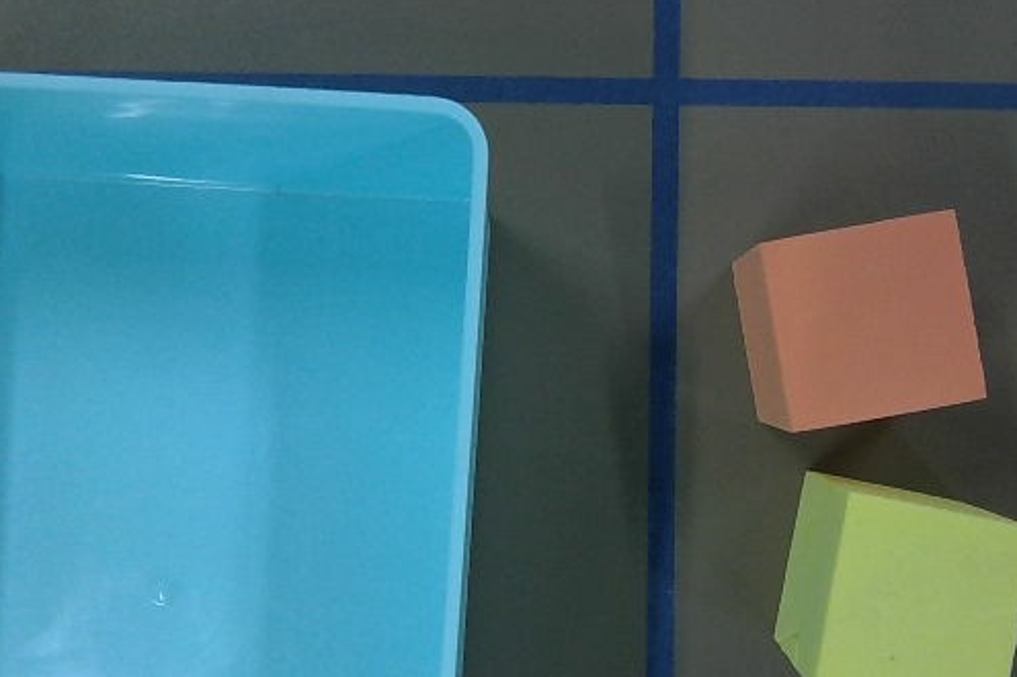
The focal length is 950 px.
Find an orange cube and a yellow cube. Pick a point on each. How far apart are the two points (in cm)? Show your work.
Orange cube: pixel (860, 316), depth ≈ 30.1 cm
Yellow cube: pixel (905, 602), depth ≈ 30.0 cm
Gap in the image plane ≈ 9.1 cm
Depth gap = 30.1 - 30.0 = 0.1 cm
Distance = sqrt(gap in the image plane^2 + depth gap^2) = sqrt(9.1^2 + 0.1^2) = 9.1 cm
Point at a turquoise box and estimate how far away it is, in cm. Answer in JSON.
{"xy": [193, 472], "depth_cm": 35.8}
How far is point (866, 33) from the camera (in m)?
0.360
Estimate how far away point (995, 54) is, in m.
0.360
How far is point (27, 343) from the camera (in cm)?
35.9
